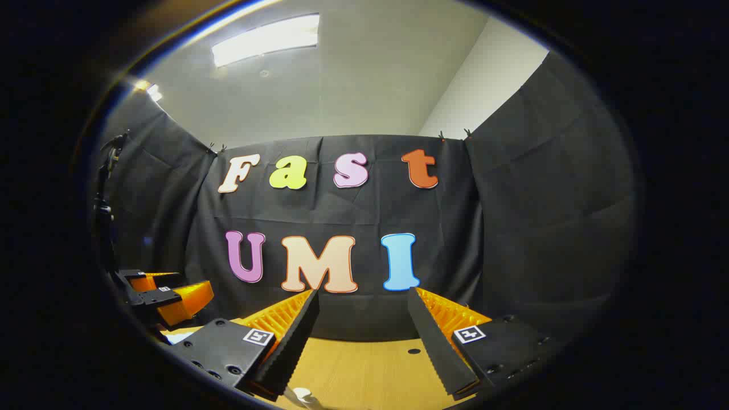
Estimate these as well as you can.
Work out how far the spot at pixel (435, 219) is from the camera's viewpoint. A rough figure will do. Spell it out. -> eight hundred eighty-two millimetres
what is distance of the spot at pixel (322, 223) to the camera
A rough figure will do. Spell it out. -> eight hundred sixty-seven millimetres
Need depth of the spot at pixel (257, 211) from the camera. A rough figure will do. Spell it out. -> eight hundred seventy-eight millimetres
